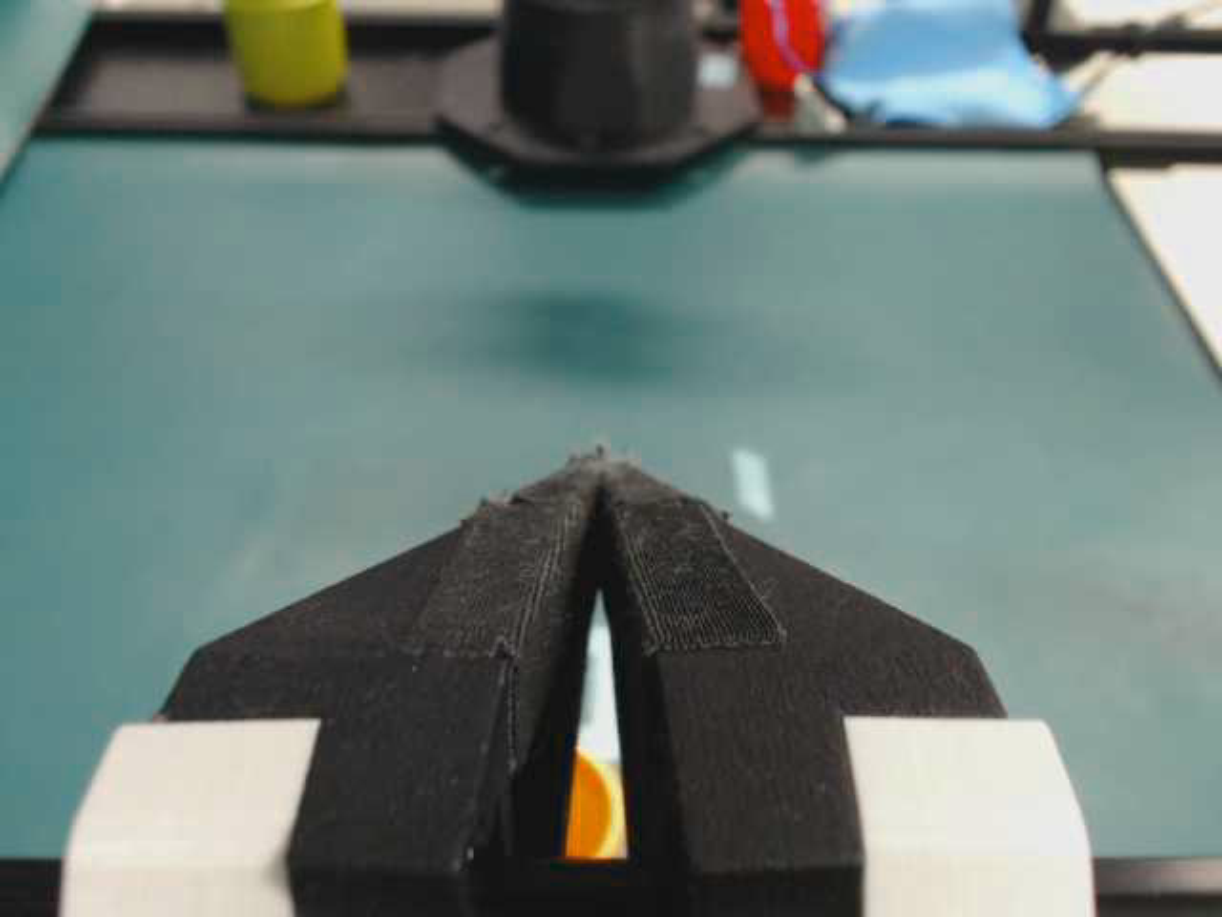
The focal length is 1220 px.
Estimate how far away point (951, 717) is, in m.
0.065
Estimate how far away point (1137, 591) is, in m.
0.522
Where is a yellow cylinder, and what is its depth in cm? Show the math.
Location: (289, 48)
Endpoints: (231, 55), (346, 55)
Size in the image = 346 - 231 = 115 px
Real size ~ 8.0 cm
Depth = focal length * real size / size in the image = 1220 * 8.0 / 115 = 84.9 cm
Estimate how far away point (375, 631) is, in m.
0.074
